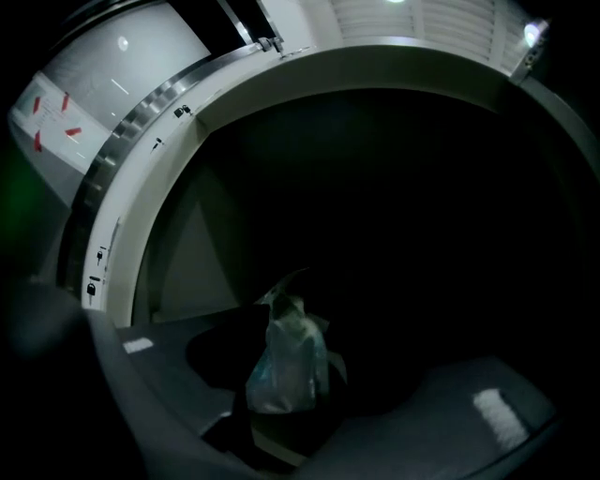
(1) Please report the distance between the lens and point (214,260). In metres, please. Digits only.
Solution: 0.185
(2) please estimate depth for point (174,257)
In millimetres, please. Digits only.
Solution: 136
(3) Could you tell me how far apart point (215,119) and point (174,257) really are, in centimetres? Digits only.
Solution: 15.5
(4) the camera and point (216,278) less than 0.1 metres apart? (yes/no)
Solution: no
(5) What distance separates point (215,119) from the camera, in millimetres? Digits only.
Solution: 92
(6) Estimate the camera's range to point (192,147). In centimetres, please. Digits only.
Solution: 9.9
